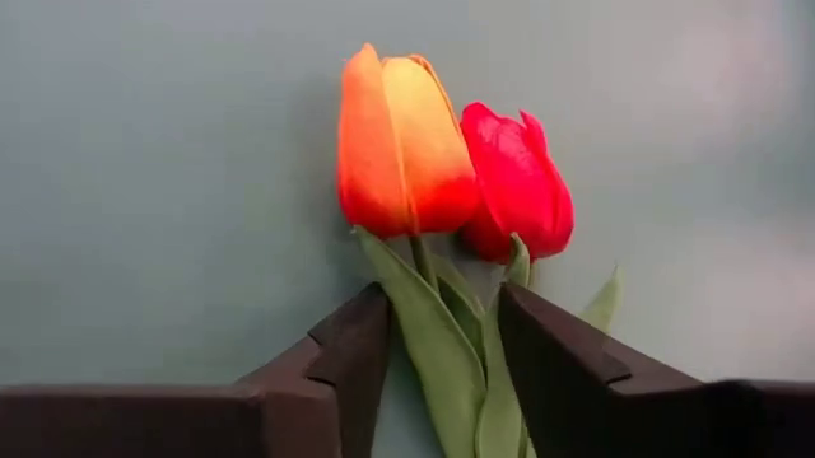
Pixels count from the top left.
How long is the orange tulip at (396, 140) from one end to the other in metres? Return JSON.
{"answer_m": 0.040}

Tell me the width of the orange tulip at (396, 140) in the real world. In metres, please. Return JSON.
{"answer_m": 0.027}

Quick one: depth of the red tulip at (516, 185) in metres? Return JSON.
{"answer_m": 0.100}

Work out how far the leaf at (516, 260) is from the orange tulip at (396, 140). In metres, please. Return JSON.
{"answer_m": 0.042}

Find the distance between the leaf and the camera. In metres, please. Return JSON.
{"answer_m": 0.102}

